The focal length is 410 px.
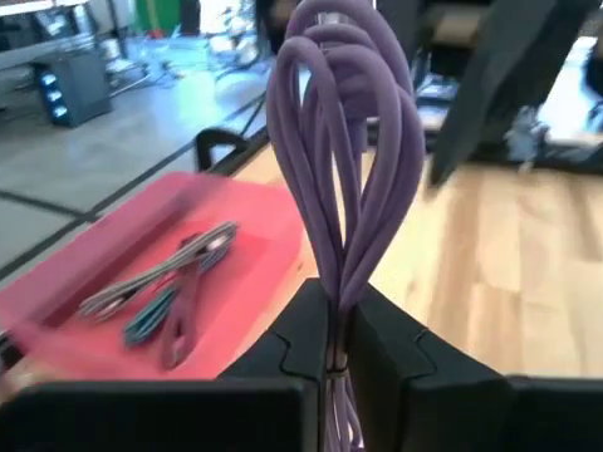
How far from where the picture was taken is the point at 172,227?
492mm

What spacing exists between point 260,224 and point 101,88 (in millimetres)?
3546

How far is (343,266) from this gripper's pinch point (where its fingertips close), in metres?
0.020

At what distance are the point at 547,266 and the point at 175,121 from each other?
3262 mm

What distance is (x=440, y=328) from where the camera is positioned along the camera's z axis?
1.187 feet

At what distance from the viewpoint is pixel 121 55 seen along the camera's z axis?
13.596 ft

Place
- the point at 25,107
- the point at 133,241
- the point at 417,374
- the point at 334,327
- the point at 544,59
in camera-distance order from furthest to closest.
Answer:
1. the point at 25,107
2. the point at 133,241
3. the point at 544,59
4. the point at 334,327
5. the point at 417,374

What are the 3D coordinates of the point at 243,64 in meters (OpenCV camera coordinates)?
(-0.624, -1.722, 4.347)

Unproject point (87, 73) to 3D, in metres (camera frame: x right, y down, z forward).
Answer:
(-1.727, -1.230, 3.257)

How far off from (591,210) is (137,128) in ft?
10.631

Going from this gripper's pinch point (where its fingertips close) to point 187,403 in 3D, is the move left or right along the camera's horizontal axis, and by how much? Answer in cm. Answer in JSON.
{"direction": "left", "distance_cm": 1.9}

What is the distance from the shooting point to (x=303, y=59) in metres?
0.082

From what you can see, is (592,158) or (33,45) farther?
(33,45)

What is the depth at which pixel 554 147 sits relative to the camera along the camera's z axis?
0.616m

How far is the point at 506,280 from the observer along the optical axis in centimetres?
41.0

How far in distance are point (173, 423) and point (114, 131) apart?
355.4cm

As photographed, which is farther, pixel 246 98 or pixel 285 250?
pixel 246 98

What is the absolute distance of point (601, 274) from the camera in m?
0.412

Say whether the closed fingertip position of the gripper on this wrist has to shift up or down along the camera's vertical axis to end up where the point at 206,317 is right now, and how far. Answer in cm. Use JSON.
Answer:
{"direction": "down", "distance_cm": 6.4}

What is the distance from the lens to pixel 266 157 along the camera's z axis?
0.663m

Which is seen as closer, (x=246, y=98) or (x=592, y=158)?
(x=592, y=158)

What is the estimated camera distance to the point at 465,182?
576mm

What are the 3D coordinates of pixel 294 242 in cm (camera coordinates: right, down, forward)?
(-0.7, 1.8, 42.6)

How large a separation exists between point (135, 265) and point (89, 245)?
0.177 ft

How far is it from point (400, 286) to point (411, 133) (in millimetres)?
345

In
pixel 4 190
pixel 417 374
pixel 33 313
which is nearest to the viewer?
pixel 417 374

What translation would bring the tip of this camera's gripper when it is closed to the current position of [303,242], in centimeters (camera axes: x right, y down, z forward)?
(-0.7, -0.1, 36.1)
